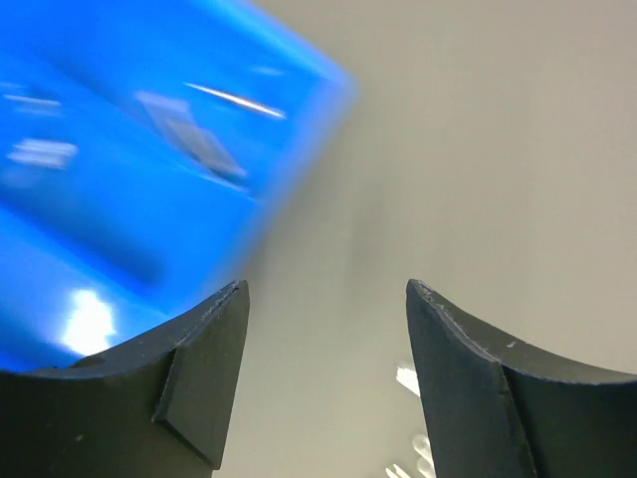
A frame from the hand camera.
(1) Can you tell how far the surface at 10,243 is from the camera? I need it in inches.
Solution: It's roughly 10.3 inches from the lens.
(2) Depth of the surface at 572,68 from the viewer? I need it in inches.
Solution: The camera is 13.8 inches from the surface at 572,68.
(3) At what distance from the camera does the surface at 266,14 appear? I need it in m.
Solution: Around 0.313 meters.
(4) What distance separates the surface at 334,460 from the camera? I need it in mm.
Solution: It's roughly 284 millimeters from the lens.
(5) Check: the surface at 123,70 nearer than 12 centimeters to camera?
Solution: no
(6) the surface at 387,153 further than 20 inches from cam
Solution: no
